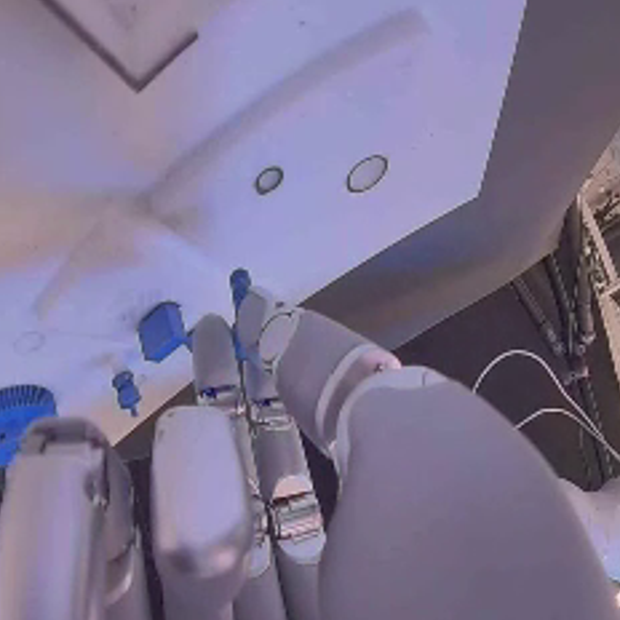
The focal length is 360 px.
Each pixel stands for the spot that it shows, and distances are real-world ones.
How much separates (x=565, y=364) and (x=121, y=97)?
730mm

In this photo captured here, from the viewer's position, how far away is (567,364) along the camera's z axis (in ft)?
1.89

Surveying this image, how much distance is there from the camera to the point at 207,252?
0.567 ft

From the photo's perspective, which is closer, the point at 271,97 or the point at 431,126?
the point at 271,97

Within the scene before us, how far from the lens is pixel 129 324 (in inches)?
7.24

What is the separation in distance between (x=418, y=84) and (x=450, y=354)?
22.16 inches

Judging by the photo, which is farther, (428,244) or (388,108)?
(428,244)

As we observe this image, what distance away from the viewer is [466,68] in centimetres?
14.2

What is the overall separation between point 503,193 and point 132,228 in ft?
0.89

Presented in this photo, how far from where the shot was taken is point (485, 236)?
1.145 ft

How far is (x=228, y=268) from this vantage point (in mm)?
192

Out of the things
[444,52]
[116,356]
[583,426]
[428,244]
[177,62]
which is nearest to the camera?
[177,62]

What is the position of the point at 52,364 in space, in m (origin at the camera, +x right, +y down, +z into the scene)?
(-0.141, 0.015, 0.173)

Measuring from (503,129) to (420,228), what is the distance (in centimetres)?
8.9

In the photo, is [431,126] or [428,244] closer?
[431,126]

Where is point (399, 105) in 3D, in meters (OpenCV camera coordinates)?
(0.036, -0.072, 0.149)

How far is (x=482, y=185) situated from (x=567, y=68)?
0.10 m

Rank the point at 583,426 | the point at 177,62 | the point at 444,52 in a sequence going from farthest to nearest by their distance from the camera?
the point at 583,426 → the point at 444,52 → the point at 177,62

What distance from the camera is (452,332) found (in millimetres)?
645

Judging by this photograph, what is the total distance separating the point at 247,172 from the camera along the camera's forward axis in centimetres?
14.4

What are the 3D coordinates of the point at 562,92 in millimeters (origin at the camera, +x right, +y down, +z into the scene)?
(143, -116, 177)

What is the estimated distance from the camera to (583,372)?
0.55 metres

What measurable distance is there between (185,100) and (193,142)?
1.6 cm
